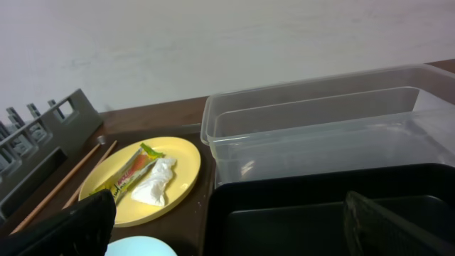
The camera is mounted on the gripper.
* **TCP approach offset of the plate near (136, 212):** 16 centimeters.
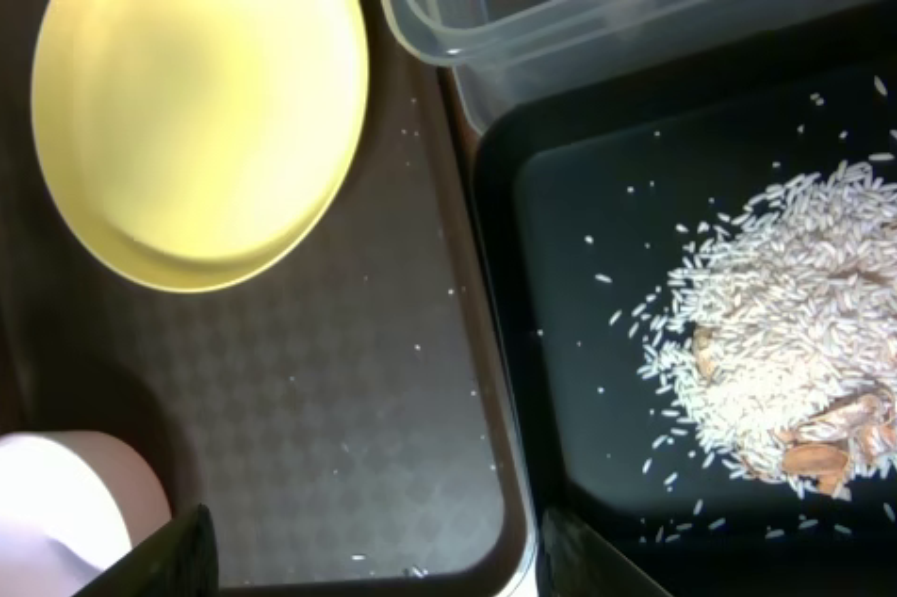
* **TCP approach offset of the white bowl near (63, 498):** 21 centimeters.
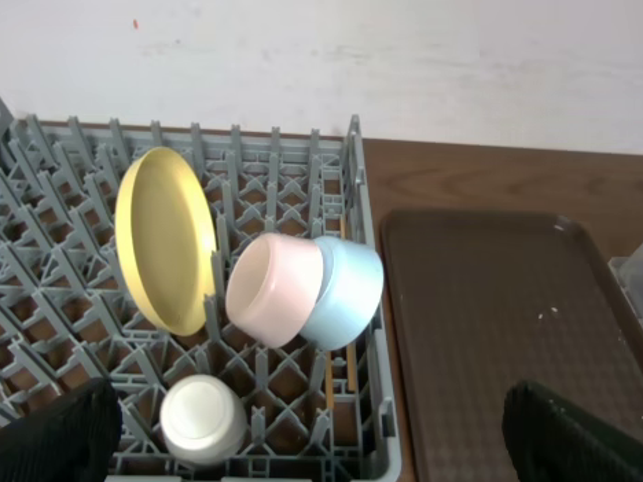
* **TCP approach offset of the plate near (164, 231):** 34 centimeters.
